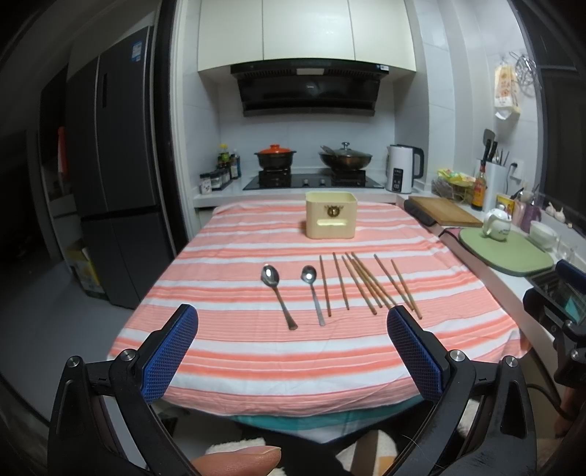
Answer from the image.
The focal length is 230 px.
(1) Who's farther from the camera here, the surface at (395, 311) or the surface at (294, 386)? Format: JSON
Solution: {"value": "surface at (294, 386)"}
(2) How far does the surface at (112, 158) lie from the point of view of this shot? Use centimetres. Format: JSON
Solution: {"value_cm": 90.6}
(3) If you measured straight from the surface at (395, 311) to the surface at (475, 275) with a ruler, what would you get? Use centimetres. Format: JSON
Solution: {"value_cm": 57.5}
(4) For my depth test, please say which of the surface at (291, 137) and the surface at (475, 275) is the farther object. Format: JSON
Solution: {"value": "surface at (291, 137)"}
(5) I want to know how far the surface at (456, 133) is from the camera. Use centimetres. Format: JSON
Solution: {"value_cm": 90.9}
